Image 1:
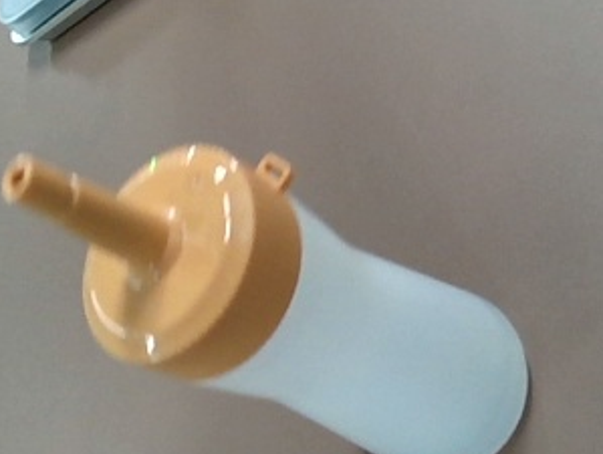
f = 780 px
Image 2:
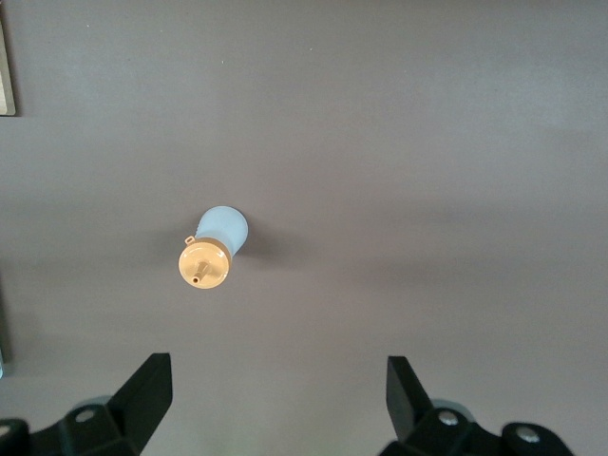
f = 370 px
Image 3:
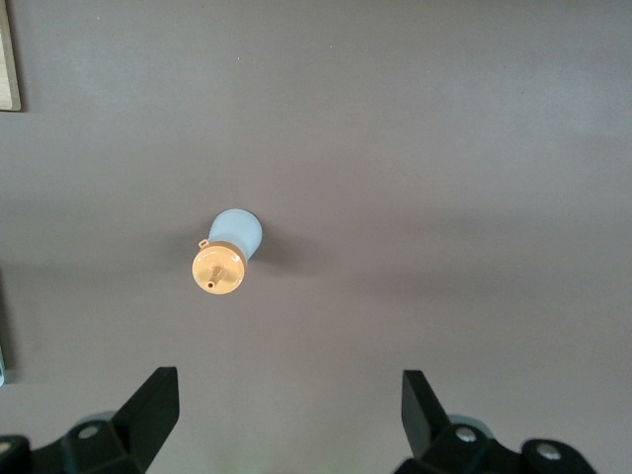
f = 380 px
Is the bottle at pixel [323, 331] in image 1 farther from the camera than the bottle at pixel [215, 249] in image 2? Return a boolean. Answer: false
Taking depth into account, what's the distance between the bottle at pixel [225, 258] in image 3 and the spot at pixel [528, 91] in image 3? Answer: 451 millimeters
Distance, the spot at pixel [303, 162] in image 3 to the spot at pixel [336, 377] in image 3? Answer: 342 millimeters
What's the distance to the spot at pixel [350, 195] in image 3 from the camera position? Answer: 535 millimeters
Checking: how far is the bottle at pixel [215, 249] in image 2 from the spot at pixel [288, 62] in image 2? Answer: 275 millimeters
